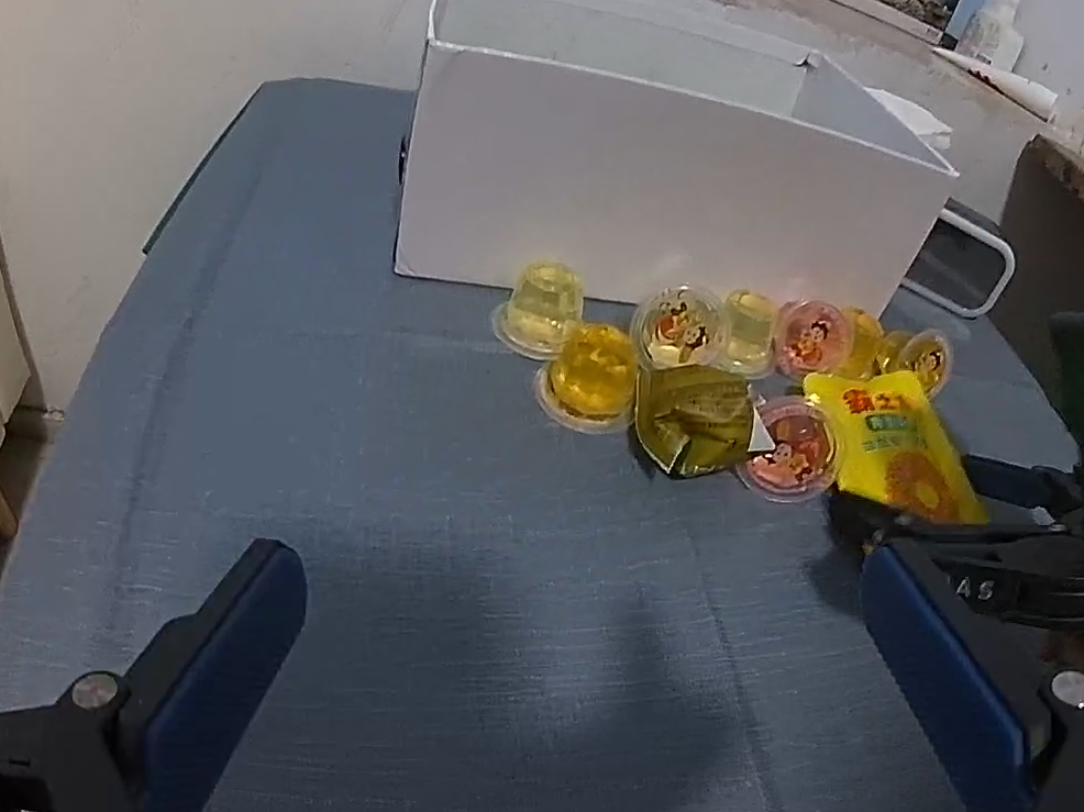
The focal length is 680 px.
<question>With the yellow pouch at (896,453) as the goal, is the required motion of the green packet at (695,419) to the left or to the right in the image?</question>
<answer>right</answer>
<question>In relation to the yellow pouch at (896,453), is the white foam box at (621,131) right or left in the image?</question>
<answer>left</answer>
<question>Where is the white foam box at (621,131) vertically in the frame compared to the green packet at (695,419), up or down?</question>
<answer>up</answer>
<question>To reach the white foam box at (621,131), which vertical direction in the picture must the yellow pouch at (896,453) travel?</question>
<answer>up</answer>
<question>Is the green packet at (695,419) narrow enough to grasp if the fingers open to 7cm? (Y/N)</question>
<answer>Y</answer>
